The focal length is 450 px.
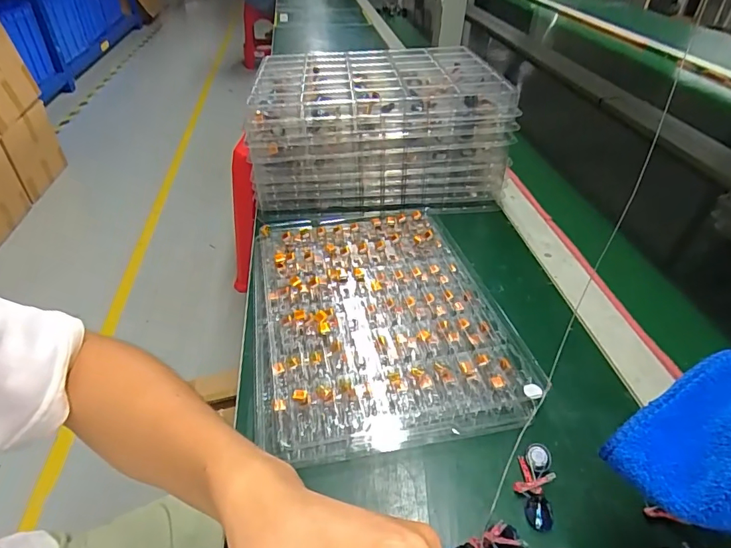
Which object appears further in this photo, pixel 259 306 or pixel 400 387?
pixel 259 306

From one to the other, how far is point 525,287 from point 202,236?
1.70 m

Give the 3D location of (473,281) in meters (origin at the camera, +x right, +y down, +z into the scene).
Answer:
(0.103, 0.007, 0.429)

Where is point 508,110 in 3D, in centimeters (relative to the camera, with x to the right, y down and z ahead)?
(15.5, -17.7, 48.6)

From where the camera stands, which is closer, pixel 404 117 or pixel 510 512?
pixel 510 512

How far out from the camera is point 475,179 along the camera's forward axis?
528 millimetres

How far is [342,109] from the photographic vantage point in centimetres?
48.3

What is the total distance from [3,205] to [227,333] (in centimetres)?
103.5

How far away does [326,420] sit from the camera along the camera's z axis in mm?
312

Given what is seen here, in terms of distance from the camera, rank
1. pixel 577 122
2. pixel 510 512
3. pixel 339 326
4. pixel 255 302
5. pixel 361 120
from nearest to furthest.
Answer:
pixel 510 512 → pixel 339 326 → pixel 255 302 → pixel 361 120 → pixel 577 122

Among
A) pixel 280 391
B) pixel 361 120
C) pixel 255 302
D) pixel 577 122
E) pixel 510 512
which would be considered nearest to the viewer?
pixel 510 512

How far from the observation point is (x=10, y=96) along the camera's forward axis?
1.84 meters

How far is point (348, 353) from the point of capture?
0.35m

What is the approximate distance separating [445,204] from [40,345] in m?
0.42

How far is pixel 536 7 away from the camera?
6.280 feet

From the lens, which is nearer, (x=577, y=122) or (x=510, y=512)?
(x=510, y=512)

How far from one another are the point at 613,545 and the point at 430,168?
1.264 ft

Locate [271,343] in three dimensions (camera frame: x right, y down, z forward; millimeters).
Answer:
(-78, 57, 372)

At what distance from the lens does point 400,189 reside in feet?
1.75

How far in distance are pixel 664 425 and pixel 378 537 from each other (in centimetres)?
14.5

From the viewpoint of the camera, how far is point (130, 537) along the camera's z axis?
44.1cm

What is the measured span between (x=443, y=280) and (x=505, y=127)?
19.7 centimetres

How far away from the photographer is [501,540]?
254 millimetres
